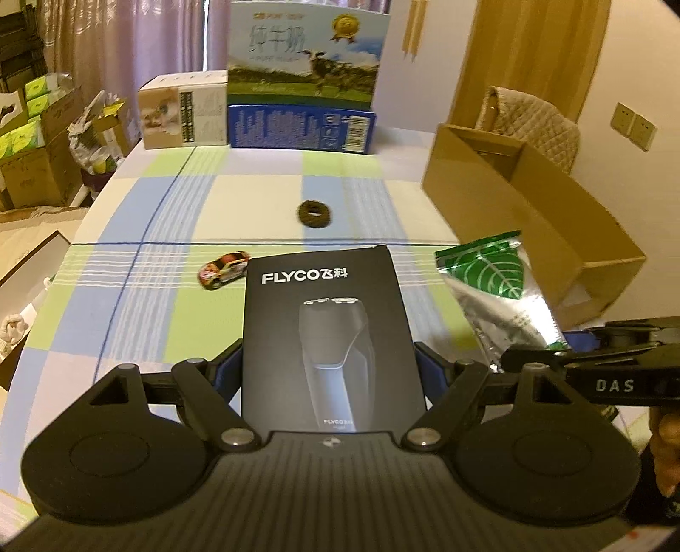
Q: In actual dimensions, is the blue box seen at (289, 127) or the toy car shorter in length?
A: the toy car
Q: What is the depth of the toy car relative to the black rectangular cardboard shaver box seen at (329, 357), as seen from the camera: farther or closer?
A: farther
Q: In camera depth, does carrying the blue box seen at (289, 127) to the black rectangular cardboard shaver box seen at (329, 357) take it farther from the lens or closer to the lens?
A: closer
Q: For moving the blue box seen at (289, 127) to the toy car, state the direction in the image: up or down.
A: down
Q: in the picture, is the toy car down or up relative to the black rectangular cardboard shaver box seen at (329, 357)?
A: up
